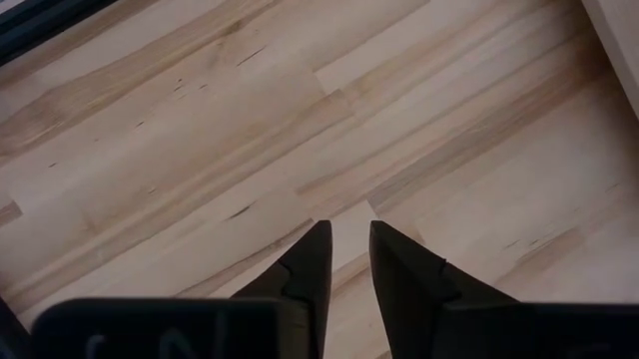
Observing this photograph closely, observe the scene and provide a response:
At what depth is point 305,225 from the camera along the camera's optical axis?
0.292 m

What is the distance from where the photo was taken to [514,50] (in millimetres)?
301

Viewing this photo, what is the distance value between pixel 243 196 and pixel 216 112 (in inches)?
3.04

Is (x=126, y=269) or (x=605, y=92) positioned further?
(x=605, y=92)

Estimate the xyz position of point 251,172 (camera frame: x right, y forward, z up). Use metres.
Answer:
(-0.062, 0.285, 0.010)

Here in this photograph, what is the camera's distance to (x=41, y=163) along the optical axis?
26.8 cm

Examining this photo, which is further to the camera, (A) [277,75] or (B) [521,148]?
(B) [521,148]

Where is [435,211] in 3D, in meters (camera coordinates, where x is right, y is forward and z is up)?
(0.107, 0.303, -0.027)

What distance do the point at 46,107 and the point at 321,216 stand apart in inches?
9.83

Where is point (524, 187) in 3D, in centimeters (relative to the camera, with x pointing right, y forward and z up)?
(19.6, 31.0, -0.5)

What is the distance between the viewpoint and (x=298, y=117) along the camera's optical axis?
28.6cm

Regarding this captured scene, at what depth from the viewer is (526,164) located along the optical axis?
309 mm

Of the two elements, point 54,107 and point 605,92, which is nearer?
point 54,107

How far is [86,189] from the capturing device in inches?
10.74

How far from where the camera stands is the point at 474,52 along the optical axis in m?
0.297

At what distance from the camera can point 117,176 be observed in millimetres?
275

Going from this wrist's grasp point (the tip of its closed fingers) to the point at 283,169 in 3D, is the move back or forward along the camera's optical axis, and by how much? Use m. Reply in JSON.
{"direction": "forward", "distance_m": 0.178}

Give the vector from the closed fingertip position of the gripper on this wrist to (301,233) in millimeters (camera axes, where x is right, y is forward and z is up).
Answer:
(-29, 183, -27)

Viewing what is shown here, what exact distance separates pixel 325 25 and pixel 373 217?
0.581ft

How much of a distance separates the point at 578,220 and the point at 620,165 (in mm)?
69

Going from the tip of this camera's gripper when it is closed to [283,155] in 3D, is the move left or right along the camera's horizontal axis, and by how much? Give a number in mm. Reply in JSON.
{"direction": "left", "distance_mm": 44}

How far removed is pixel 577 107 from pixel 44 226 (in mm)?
497

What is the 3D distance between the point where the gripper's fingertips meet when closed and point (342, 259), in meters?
0.195

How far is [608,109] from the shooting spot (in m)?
0.313
